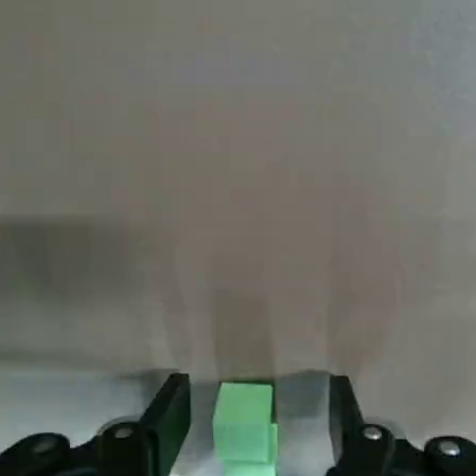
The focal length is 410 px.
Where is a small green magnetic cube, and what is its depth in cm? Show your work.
Pixel: (242, 421)
Opposite edges: (241, 461), (243, 383)
Span in the image = √((243 − 241)² + (461 − 383)²) = 78 px
Actual span ≈ 2.6 cm
Depth = focal length × actual span / span in the image = 410 × 2.6 / 78 = 13.7 cm
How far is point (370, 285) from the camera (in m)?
0.139
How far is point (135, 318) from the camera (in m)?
0.146
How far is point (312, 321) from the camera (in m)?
0.145
